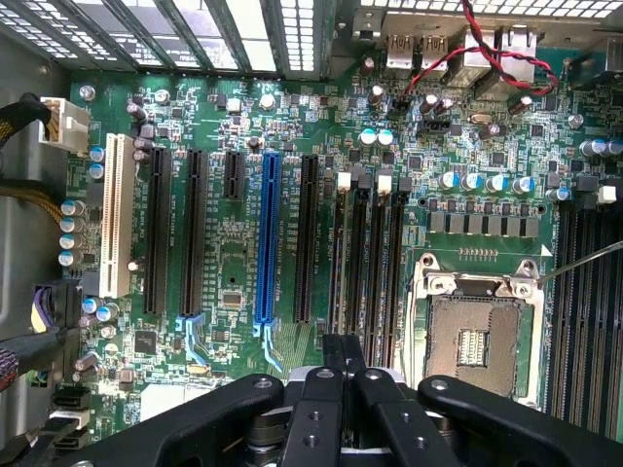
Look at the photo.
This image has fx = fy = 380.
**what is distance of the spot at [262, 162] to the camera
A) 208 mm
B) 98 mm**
A

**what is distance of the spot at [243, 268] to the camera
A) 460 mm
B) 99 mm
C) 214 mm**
C

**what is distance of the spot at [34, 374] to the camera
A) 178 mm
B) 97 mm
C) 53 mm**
A

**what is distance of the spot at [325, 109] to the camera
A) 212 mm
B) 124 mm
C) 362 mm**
A

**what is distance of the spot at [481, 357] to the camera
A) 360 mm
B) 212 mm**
B

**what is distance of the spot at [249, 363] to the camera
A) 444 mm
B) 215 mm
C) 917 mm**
B

